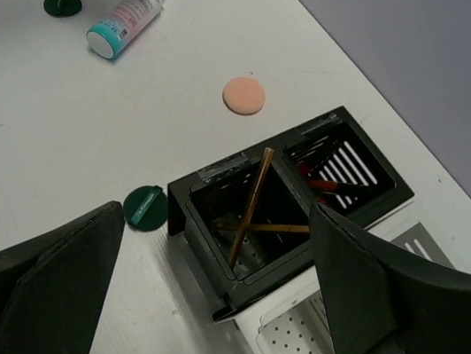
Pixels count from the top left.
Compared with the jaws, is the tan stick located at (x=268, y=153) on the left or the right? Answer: right
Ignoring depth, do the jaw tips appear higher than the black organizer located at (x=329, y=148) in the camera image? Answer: no
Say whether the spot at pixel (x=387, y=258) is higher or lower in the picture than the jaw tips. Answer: lower
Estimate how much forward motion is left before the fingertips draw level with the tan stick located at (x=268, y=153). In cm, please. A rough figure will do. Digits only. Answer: 11
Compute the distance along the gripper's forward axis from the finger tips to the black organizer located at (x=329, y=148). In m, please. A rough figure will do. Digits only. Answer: 0.16
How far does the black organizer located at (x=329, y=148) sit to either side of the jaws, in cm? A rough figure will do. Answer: right: 11
